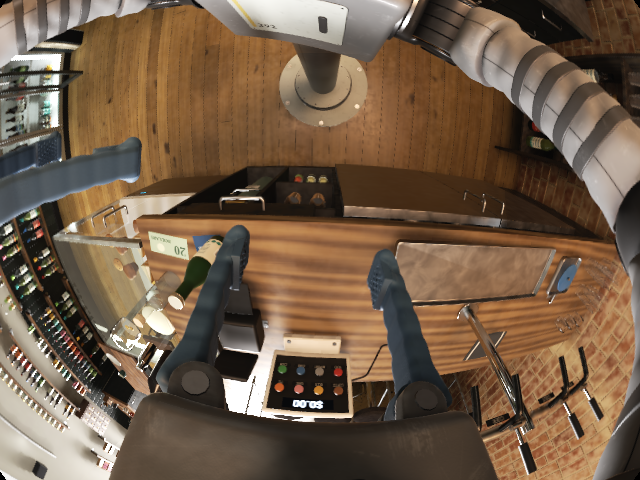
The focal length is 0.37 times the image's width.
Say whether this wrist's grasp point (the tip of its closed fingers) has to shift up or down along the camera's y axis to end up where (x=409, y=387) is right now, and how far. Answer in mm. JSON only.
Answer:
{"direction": "down", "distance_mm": 39}

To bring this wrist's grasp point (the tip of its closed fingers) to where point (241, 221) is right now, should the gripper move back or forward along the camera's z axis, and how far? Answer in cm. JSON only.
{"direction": "forward", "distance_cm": 36.5}

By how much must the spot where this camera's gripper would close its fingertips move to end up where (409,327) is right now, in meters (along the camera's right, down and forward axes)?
(0.050, 0.030, -0.071)

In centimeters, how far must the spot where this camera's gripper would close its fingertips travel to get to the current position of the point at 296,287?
46.1

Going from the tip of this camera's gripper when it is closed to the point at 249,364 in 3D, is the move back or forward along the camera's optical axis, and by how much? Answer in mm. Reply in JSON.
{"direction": "forward", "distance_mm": 404}

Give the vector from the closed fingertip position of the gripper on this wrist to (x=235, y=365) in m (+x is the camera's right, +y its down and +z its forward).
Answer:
(-0.226, 0.333, 0.389)

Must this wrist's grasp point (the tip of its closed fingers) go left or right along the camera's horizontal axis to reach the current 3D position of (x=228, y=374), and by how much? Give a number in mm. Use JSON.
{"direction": "left", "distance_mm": 232}

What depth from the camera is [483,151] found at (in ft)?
4.510

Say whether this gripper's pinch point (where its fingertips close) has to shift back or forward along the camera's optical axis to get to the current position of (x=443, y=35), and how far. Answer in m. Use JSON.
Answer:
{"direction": "forward", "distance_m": 0.029}

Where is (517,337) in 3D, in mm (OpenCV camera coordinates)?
(874, 431, 735)

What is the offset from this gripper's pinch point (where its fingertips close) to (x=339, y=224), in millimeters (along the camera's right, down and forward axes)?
(51, -48, 361)

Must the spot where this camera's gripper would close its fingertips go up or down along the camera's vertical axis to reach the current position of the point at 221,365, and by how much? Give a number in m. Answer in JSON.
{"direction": "down", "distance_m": 0.332}

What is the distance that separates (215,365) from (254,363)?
112 mm

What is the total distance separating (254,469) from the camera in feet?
0.104

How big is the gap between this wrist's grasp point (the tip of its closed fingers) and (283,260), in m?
0.418

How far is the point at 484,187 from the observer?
45.06 inches

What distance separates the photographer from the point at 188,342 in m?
0.072

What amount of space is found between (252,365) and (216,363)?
0.340ft

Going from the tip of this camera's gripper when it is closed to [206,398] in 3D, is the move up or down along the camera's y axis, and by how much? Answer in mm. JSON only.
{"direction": "down", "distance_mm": 33}

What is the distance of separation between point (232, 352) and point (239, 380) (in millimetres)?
130
